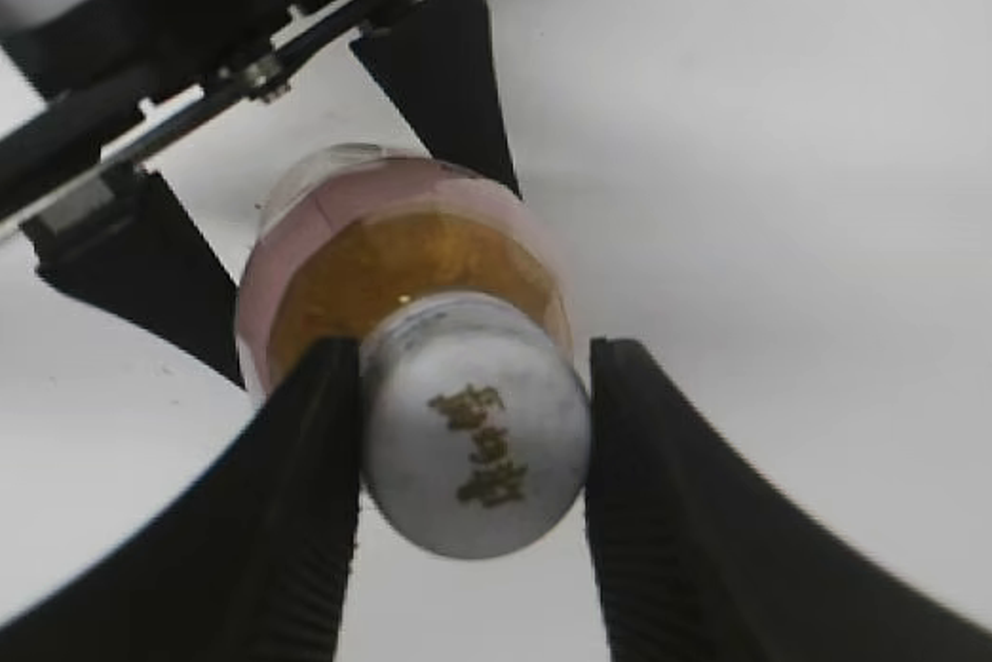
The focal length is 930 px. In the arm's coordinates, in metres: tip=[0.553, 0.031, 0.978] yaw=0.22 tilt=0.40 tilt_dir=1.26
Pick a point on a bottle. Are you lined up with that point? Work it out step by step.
Bottle: pixel (403, 253)
Spot straight below the gripper: (478, 416)
Gap right in the image ≈ -0.006 m
Gap up in the image ≈ 0.019 m
Image right, in the arm's axes = (cos(yaw), sin(yaw)) = (cos(0.22), sin(0.22)) = (0.976, 0.218)
Image up, in the arm's axes = (-sin(yaw), cos(yaw)) = (-0.218, 0.976)
Move = gap right × image right + gap up × image up = -0.006 × (0.976, 0.218) + 0.019 × (-0.218, 0.976) = (-0.010, 0.017) m
Target = tip + move = (0.553, 0.031) + (-0.010, 0.017) = (0.543, 0.048) m
Distance to move = √((-0.010)² + 0.017²) = 0.01972 m
Lined up (within 0.02 m)? 0.01972 < 0.02, so yes
